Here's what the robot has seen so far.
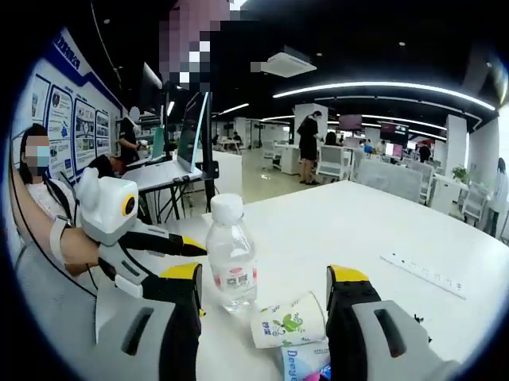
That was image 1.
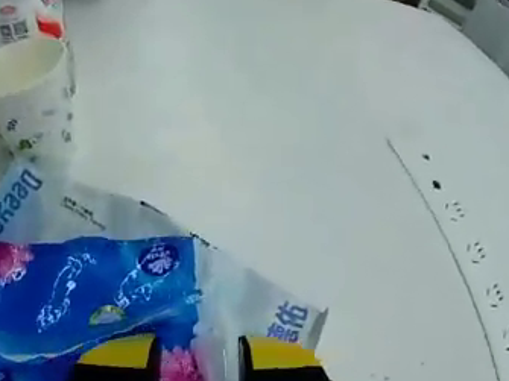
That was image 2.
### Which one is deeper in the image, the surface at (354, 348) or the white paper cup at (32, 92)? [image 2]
surface at (354, 348)

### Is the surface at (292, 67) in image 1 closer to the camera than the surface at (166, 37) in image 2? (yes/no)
No.

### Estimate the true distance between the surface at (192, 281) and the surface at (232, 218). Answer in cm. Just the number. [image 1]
8.3

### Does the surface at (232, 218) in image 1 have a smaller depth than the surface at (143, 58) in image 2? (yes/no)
Yes.

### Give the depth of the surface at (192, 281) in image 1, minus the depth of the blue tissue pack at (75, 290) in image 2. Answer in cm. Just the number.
-5.8

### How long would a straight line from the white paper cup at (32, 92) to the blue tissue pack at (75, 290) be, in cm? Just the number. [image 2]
11.3

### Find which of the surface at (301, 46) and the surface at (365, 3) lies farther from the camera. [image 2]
surface at (365, 3)

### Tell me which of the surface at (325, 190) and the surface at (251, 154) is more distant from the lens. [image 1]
surface at (251, 154)

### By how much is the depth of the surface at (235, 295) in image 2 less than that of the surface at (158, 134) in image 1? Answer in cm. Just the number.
88.4

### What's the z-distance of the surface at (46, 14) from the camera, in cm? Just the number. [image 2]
17.2

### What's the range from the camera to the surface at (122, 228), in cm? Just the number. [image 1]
14.1

